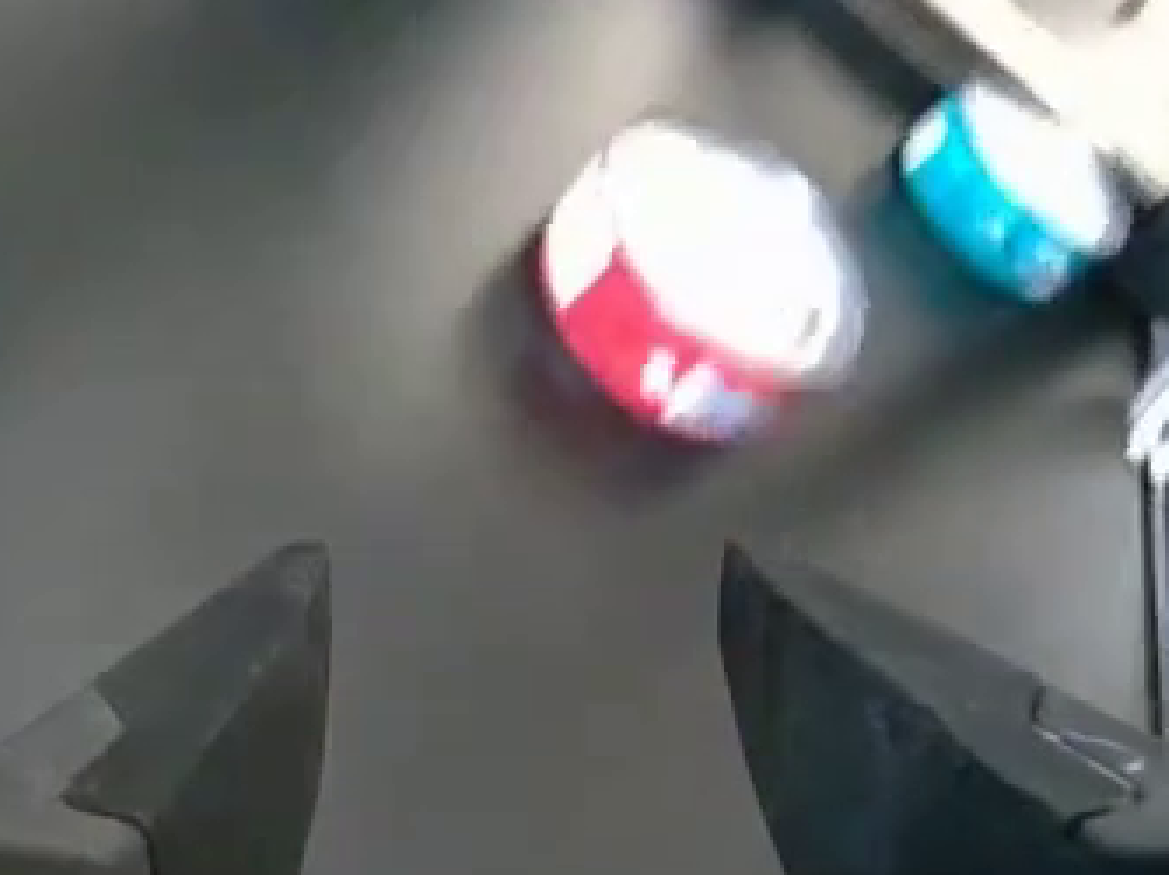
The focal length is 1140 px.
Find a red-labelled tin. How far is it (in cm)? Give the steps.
Location: (701, 274)
Edges: (613, 142), (779, 410)
Size in pixels = √((779 - 613)² + (410 - 142)²) = 315 px
True size ≈ 8.1 cm
Distance = focal length × true size / size in pixels = 1140 × 8.1 / 315 = 29.3 cm
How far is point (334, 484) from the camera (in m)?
0.235
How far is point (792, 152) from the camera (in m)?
0.406
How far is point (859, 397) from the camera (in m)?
0.348
